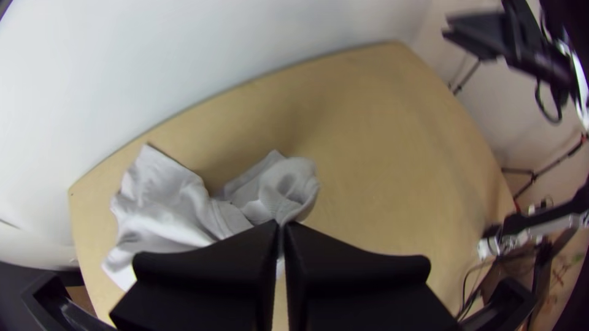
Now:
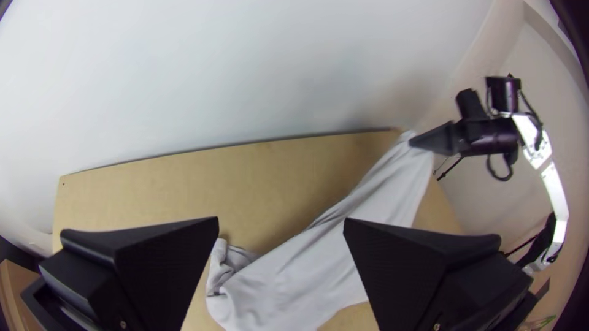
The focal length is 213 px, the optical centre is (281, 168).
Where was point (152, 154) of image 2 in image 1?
[139, 132]
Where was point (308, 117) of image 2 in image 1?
[287, 46]
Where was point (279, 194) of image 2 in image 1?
[270, 132]
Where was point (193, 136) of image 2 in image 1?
[171, 100]
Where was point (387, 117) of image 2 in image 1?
[380, 30]
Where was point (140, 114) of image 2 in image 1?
[112, 101]
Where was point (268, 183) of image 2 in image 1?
[257, 124]
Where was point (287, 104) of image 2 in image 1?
[257, 38]
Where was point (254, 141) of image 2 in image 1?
[237, 85]
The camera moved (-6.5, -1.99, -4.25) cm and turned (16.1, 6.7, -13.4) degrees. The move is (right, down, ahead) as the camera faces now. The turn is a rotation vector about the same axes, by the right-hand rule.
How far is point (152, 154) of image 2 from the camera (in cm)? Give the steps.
Match in image 1: (139, 132)
Lens distortion: too large to triangulate
Estimated depth ≈ 45.5 cm
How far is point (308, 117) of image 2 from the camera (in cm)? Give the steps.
Match in image 1: (287, 46)
Lens distortion: too large to triangulate
Estimated depth ≈ 58.5 cm
